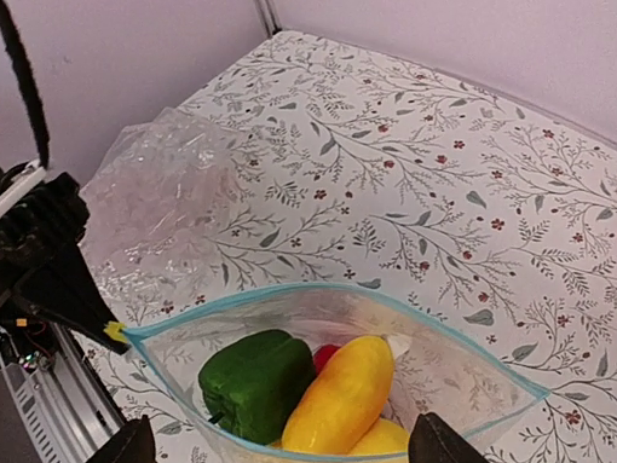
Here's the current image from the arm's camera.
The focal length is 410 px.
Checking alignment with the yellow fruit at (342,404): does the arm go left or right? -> Right, I think.
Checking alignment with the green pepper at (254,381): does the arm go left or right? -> Left, I think.
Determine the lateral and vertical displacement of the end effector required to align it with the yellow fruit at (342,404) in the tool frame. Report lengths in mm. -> The alignment correction needed for the yellow fruit at (342,404) in the end effector's frame is 49 mm to the right and 155 mm down.
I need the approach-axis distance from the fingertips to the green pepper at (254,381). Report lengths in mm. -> Roughly 155 mm ahead of the tips.
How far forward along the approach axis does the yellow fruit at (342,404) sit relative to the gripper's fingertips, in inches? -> 5.6 in in the pointing direction.
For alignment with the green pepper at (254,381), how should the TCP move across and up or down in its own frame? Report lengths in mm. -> It's 17 mm to the left and 142 mm down.
